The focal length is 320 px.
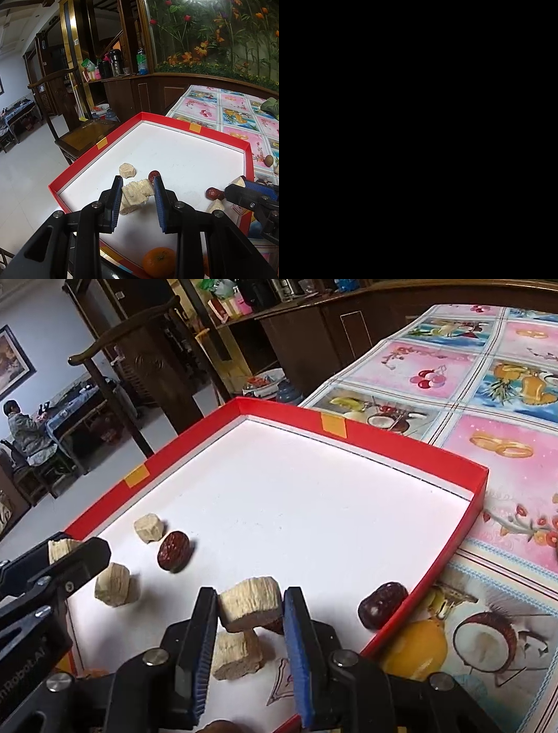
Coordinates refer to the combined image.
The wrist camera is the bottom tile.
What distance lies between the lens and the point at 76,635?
192mm

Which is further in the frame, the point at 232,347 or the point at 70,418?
the point at 70,418

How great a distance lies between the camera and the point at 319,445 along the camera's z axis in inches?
10.11

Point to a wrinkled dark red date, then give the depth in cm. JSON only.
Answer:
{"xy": [381, 603], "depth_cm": 13.2}

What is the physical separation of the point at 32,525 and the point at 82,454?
105.7 centimetres

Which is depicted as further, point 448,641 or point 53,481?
point 53,481

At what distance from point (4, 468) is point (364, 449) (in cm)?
446.5

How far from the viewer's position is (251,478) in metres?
0.26

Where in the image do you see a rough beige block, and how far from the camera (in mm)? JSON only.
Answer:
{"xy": [251, 603], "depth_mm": 110}

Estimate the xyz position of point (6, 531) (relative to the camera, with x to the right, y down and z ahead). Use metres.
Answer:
(-3.492, 0.301, 3.031)

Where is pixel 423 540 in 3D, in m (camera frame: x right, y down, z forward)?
(0.080, 0.018, 0.164)

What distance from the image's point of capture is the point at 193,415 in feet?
3.59

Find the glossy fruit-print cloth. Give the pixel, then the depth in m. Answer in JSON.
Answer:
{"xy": [512, 392], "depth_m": 0.234}

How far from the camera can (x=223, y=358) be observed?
201.7 cm

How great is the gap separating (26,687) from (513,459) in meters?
0.29

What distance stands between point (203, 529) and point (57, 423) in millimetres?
3569

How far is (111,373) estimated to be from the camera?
4088 millimetres

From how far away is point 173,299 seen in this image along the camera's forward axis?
3.113ft

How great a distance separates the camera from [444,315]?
0.42m

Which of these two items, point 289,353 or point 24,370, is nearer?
point 289,353
